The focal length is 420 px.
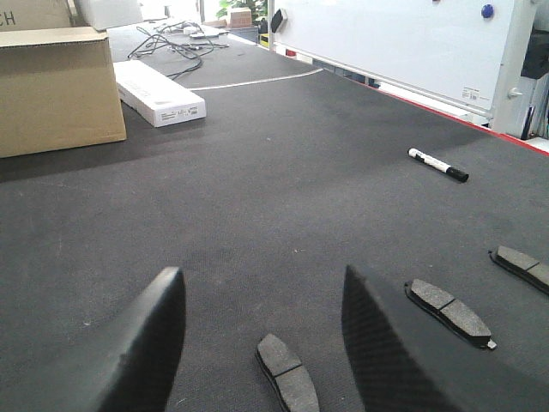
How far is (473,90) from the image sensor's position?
1040 mm

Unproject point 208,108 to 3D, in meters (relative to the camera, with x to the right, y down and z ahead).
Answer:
(-0.151, -0.219, 1.167)

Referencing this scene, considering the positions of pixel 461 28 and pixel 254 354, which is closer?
pixel 254 354

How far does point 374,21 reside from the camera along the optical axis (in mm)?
1300

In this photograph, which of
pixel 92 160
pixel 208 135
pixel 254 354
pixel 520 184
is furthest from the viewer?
pixel 208 135

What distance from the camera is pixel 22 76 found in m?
0.83

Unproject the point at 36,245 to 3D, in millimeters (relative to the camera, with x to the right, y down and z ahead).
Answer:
(-330, 84, 620)

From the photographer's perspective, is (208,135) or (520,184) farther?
(208,135)

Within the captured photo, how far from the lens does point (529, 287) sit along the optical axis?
0.53 meters

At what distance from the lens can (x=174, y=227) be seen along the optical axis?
0.66 meters

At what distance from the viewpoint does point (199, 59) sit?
1.72 metres

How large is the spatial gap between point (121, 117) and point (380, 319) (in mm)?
933

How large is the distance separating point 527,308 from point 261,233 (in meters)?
0.35

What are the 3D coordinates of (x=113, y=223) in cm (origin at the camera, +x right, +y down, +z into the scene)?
(-23.6, 5.6, 66.9)

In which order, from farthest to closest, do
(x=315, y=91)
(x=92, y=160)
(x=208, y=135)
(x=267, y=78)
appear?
(x=267, y=78) > (x=315, y=91) > (x=208, y=135) > (x=92, y=160)

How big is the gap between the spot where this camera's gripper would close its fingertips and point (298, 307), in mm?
402

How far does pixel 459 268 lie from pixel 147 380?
56.0 cm

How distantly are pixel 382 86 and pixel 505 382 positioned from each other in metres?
1.35

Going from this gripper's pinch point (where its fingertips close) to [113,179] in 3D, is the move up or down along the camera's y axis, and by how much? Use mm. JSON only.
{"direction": "up", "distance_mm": 45}

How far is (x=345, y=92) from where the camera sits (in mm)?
1277

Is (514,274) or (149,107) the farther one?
(149,107)

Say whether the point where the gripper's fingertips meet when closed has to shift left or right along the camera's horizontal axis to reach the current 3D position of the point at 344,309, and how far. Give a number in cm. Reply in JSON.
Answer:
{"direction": "right", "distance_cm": 2.3}

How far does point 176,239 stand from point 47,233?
19.9 centimetres

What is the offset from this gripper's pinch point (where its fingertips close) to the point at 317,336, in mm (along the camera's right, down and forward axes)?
(59, 133, 345)

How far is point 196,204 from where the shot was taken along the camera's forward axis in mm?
716

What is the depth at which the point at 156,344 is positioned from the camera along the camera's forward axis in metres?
0.09

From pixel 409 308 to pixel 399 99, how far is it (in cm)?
119.9
